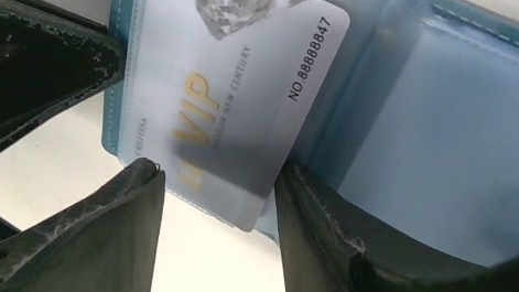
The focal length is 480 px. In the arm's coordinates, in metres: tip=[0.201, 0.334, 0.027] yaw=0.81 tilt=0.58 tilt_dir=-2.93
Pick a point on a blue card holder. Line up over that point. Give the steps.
Blue card holder: at (496, 140)
Where the gripper would land: (221, 165)
Gap right in the picture ≈ 0.070 m
Gap up in the picture ≈ 0.031 m
Picture right, in the arm's axes = (cos(yaw), sin(yaw)) = (cos(0.81), sin(0.81)) = (0.689, 0.724)
Picture up, in the arm's axes = (-sin(yaw), cos(yaw)) = (-0.724, 0.689)
Move = gap right × picture right + gap up × picture up = 0.070 × (0.689, 0.724) + 0.031 × (-0.724, 0.689) = (0.026, 0.072) m
Target = tip + move = (0.201, 0.334) + (0.026, 0.072) = (0.227, 0.406) m
Distance to move = √(0.026² + 0.072²) = 0.077 m
Lined up already (within 0.02 m)? 0.077 ≥ 0.02, so no
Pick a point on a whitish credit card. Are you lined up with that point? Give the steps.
Whitish credit card: at (237, 36)
Where the gripper would land: (221, 165)
Gap right in the picture ≈ 0.004 m
Gap up in the picture ≈ 0.045 m
Picture right, in the arm's axes = (cos(yaw), sin(yaw)) = (cos(0.81), sin(0.81)) = (0.689, 0.724)
Picture up, in the arm's axes = (-sin(yaw), cos(yaw)) = (-0.724, 0.689)
Move = gap right × picture right + gap up × picture up = 0.004 × (0.689, 0.724) + 0.045 × (-0.724, 0.689) = (-0.030, 0.034) m
Target = tip + move = (0.201, 0.334) + (-0.030, 0.034) = (0.171, 0.368) m
Distance to move = √((-0.030)² + 0.034²) = 0.045 m
Lined up (within 0.02 m)? 0.045 ≥ 0.02, so no
